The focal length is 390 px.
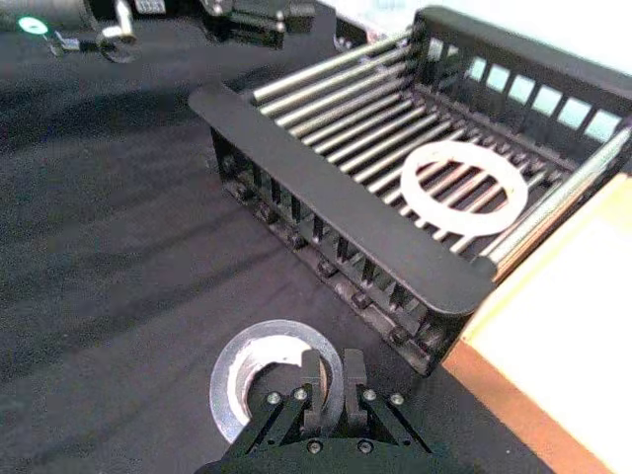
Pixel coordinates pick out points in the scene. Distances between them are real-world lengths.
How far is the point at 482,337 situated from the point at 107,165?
33.2cm

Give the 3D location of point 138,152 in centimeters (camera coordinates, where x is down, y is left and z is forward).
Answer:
(-8.3, 16.6, 35.6)

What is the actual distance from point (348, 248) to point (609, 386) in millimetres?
172

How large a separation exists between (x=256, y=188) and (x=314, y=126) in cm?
9.1

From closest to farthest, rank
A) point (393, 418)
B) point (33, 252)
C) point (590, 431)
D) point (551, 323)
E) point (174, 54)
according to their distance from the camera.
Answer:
point (393, 418), point (590, 431), point (551, 323), point (33, 252), point (174, 54)

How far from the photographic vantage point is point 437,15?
351mm

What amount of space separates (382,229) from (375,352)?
0.090m

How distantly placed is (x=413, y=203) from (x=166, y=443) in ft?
0.722

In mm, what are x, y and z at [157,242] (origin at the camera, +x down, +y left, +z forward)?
(0, 119, 287)

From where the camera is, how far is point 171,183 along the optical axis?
1.083ft

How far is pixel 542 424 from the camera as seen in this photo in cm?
18.3

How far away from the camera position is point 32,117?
38.9 centimetres

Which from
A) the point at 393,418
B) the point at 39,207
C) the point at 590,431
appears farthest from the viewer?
the point at 39,207

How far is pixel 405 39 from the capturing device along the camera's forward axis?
0.357m

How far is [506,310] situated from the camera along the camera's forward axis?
0.833 feet

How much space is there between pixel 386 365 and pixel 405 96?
28.7 cm

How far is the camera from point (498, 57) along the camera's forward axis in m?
0.321

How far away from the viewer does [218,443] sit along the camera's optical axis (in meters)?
0.200

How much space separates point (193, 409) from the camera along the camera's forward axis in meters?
0.211

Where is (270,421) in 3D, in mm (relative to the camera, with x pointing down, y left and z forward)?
(68, 19, 148)

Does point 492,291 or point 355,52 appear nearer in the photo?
point 492,291

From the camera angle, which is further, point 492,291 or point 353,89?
point 353,89
